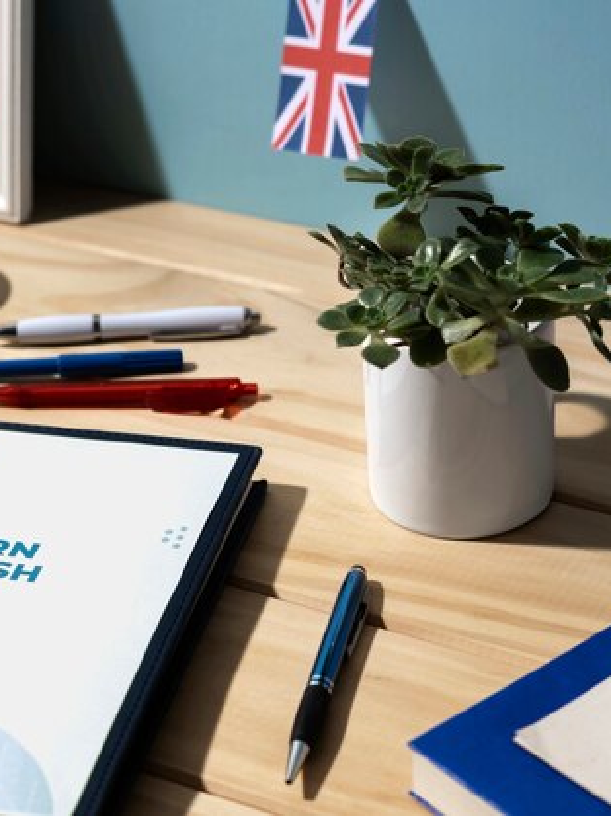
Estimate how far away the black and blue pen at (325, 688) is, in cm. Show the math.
Edges: (363, 568), (289, 784)
Actual size across the view ≈ 10.8 cm
Size in pixels = √((363 − 289)² + (784 − 568)²) = 228 px
Focal length ≈ 1520 px
Depth = focal length × actual size / size in pixels = 1520 × 10.8 / 228 = 72.0 cm
